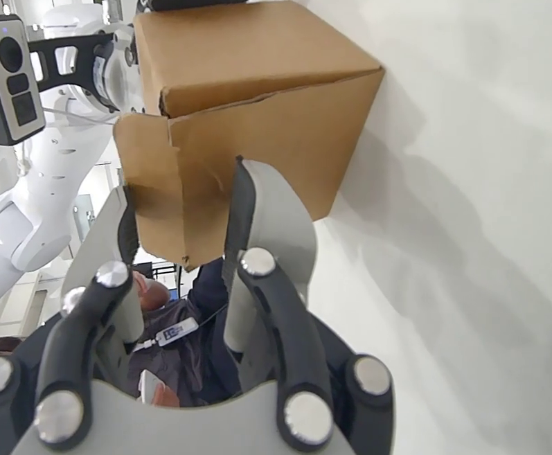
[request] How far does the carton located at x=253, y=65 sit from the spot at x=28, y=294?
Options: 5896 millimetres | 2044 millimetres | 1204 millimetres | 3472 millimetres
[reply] 5896 millimetres
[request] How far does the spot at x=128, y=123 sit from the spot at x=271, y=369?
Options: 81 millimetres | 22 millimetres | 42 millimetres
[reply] 81 millimetres
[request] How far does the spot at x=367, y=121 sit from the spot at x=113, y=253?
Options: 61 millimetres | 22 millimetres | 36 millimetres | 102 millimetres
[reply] 102 millimetres
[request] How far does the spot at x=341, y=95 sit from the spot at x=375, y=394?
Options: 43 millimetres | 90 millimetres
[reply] 90 millimetres
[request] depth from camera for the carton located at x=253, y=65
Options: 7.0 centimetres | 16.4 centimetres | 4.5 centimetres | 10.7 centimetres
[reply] 10.7 centimetres
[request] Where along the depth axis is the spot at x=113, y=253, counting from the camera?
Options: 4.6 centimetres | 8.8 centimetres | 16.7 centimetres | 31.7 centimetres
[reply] 8.8 centimetres
